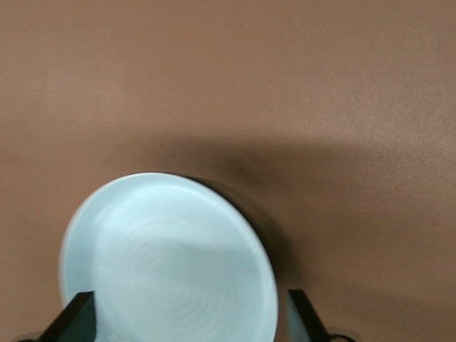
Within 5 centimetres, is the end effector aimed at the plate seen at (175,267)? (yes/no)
yes
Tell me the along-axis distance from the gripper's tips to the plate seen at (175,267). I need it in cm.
10
